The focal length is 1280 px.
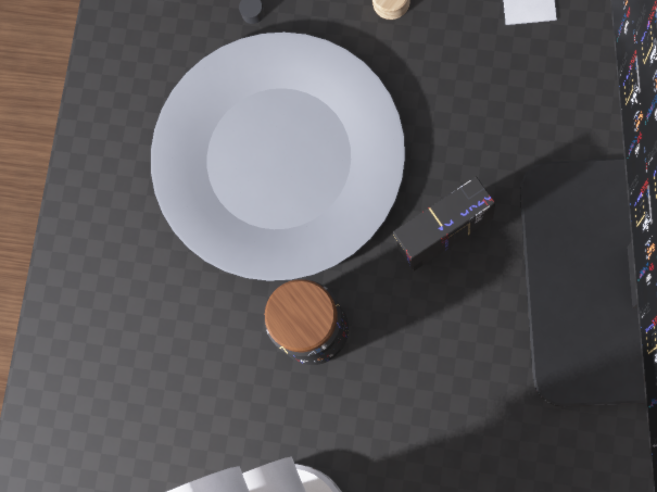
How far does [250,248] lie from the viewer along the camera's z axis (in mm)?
1170

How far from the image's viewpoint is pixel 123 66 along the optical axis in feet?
4.03

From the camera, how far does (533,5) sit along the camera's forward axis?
1196 mm

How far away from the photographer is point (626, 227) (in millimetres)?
1141

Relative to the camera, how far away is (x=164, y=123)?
1.19 m

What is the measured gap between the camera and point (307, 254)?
1161 mm

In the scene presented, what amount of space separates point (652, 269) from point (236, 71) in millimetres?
453

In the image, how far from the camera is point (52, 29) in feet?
7.20

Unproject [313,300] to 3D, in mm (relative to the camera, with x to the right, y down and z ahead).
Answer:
(-13, 45, 1062)

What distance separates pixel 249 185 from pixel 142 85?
147mm

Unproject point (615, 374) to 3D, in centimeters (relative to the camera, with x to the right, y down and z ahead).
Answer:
(25.0, 11.2, 111.9)

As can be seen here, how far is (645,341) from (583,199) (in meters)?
0.19

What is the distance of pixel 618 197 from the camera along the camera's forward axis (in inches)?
45.16
